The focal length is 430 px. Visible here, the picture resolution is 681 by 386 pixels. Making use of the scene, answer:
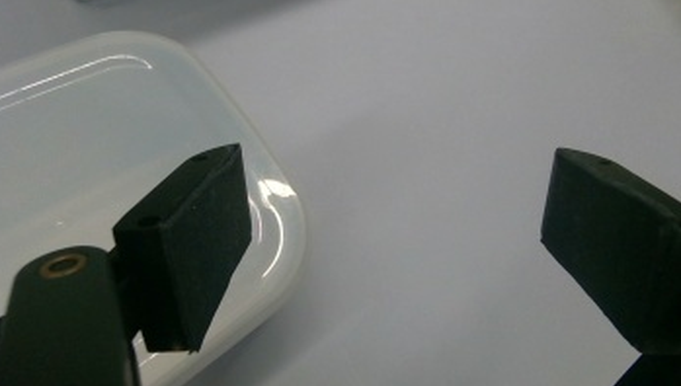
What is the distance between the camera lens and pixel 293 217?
0.203m

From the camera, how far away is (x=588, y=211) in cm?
8.8

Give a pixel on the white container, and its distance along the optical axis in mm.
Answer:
(61, 154), 195 mm

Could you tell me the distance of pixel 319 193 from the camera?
211mm

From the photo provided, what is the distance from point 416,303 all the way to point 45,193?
170 mm

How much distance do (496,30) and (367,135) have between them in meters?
0.127

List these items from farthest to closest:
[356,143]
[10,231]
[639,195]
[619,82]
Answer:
[619,82] → [356,143] → [10,231] → [639,195]

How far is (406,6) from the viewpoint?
266 millimetres

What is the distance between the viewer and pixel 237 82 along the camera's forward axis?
0.224 meters

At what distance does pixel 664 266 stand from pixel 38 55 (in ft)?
0.841

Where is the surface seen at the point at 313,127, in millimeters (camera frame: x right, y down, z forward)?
(-14, -34, 223)

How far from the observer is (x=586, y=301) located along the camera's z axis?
21.6 cm

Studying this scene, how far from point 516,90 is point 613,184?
19.6cm

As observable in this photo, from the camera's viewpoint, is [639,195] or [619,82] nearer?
[639,195]

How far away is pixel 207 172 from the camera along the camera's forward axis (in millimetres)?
92

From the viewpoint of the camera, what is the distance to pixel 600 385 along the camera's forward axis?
0.201 metres

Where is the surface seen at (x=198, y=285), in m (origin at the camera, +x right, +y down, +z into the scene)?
(-0.027, 0.018, 0.083)

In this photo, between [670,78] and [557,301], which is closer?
[557,301]
